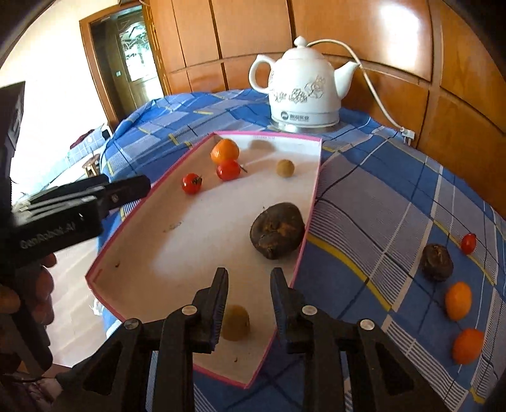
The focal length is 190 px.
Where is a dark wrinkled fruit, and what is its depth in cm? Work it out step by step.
Pixel: (278, 229)
Opposite edges: (254, 247), (301, 216)
Size in the image = sqrt((301 - 254)**2 + (247 - 216)**2) = 56 px
Real size ~ 4.7 cm
Depth = focal length * real size / size in the image = 190 * 4.7 / 56 = 15.9 cm
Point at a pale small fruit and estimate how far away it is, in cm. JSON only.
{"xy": [286, 168], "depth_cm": 23.3}
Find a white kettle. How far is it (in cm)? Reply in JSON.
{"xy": [303, 85], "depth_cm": 26.8}
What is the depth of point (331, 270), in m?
0.15
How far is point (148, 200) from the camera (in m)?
0.22
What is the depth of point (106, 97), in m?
1.55
